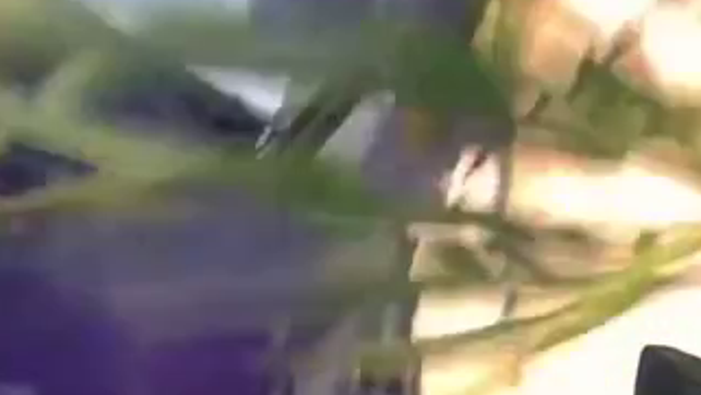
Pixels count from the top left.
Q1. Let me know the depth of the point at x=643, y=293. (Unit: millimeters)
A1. 373

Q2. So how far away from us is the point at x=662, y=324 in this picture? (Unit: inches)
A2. 14.0

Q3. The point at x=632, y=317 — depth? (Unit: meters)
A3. 0.373

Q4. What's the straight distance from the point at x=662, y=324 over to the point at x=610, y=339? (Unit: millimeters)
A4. 31

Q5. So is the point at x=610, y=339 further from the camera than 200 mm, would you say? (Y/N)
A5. Y

